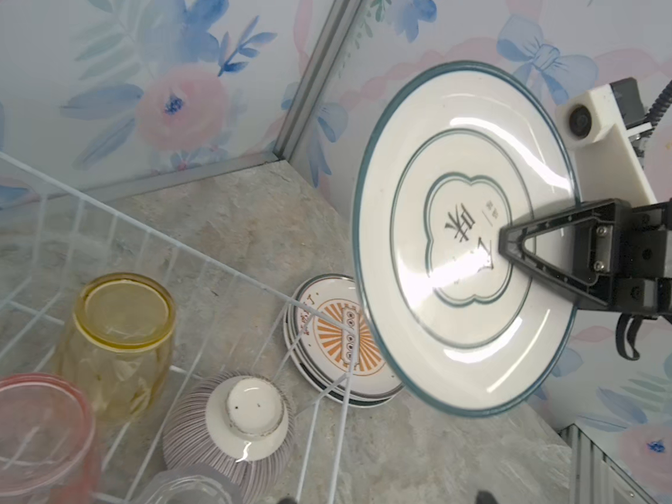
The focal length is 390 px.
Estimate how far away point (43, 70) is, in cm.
35.8
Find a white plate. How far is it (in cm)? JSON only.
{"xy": [464, 168], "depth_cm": 22.5}
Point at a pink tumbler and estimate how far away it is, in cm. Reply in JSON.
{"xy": [19, 456], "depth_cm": 20.5}
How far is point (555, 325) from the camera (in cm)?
25.5
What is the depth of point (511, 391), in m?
0.231
